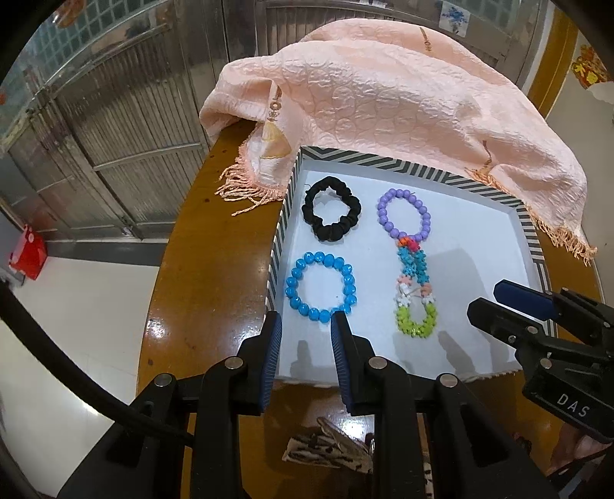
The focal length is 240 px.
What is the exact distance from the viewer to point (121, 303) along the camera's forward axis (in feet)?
3.218

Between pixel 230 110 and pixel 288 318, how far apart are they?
25.0 cm

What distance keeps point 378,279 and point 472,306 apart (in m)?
0.098

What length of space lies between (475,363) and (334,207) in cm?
22.2

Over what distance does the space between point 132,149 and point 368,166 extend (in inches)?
34.04

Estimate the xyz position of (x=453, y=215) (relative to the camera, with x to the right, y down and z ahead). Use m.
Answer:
(0.181, -0.052, 0.248)

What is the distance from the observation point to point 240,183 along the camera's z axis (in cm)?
25.9

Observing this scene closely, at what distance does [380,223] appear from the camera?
236mm

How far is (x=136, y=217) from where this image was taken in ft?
3.289

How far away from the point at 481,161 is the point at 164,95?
2.590 ft

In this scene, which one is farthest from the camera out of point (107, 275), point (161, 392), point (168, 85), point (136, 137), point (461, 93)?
point (107, 275)

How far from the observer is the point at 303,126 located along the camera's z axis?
0.846 feet

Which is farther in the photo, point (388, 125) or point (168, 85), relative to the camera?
point (168, 85)

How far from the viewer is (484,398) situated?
15.5cm

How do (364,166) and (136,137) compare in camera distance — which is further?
(136,137)

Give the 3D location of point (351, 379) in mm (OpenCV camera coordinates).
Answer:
(15, 43, 74)

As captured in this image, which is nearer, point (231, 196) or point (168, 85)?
point (231, 196)

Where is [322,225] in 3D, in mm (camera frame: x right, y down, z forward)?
(15, -30, 219)

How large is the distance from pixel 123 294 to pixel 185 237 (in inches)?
47.00

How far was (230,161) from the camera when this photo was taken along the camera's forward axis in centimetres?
28.8

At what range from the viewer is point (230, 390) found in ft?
0.215

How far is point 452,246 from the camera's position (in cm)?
22.9

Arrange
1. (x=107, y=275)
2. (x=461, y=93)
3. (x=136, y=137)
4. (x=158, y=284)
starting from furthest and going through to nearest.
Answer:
(x=107, y=275) → (x=136, y=137) → (x=461, y=93) → (x=158, y=284)
